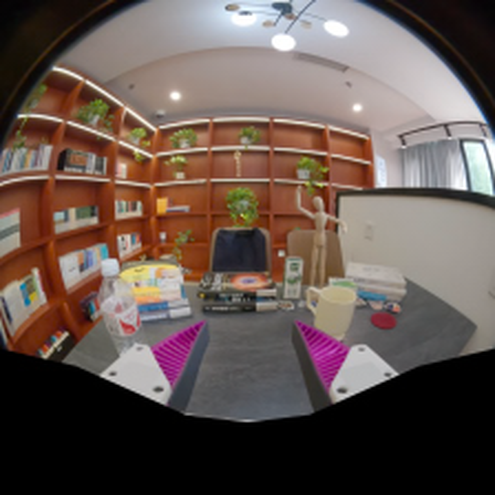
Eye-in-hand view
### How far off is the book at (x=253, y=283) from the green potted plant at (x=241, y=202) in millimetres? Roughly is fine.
Around 1850 millimeters.

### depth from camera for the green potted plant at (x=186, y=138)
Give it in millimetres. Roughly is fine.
Around 2170 millimeters.

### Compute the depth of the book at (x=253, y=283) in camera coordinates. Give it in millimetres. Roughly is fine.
Around 622 millimeters.

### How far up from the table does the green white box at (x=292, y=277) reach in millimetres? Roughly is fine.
Around 134 millimeters.

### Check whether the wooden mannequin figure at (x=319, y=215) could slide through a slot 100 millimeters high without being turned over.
No.

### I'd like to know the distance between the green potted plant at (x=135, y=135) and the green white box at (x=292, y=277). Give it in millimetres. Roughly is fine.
Around 2452 millimeters.

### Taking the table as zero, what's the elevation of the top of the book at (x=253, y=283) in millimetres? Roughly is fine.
Around 51 millimeters.

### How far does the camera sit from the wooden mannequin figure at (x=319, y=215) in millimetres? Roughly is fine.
Around 546 millimeters.

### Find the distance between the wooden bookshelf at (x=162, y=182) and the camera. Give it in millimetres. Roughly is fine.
Around 2352 millimeters.

